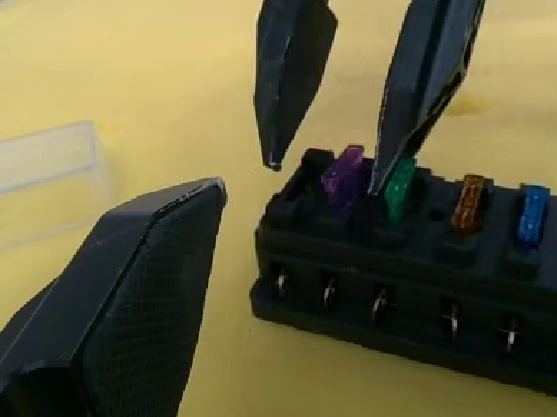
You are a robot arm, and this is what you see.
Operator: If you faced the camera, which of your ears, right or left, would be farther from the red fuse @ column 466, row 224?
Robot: Right.
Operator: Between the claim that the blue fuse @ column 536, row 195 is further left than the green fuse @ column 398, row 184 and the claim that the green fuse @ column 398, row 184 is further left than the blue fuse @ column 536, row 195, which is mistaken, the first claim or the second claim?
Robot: The first claim.
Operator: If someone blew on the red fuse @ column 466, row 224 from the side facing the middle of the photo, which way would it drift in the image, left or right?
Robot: Right.
